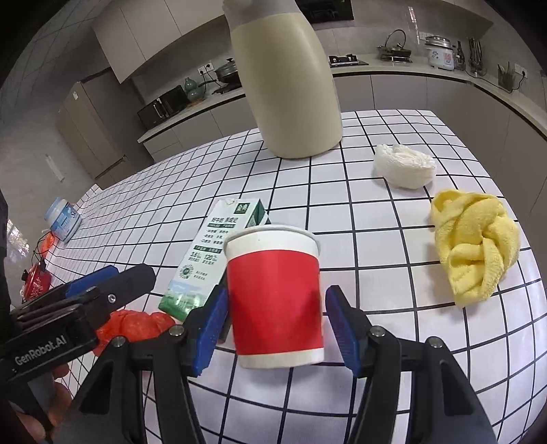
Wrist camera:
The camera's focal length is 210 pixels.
1. In this photo, would you say the red paper cup is down or up from the white tiled island?
down
2. Which way across the photo must the white tiled island be dragged so that it reaches the red paper cup? Answer right or left.
left
3. Moving the white tiled island so it sits at the red paper cup: farther from the camera, or closer to the camera?
closer
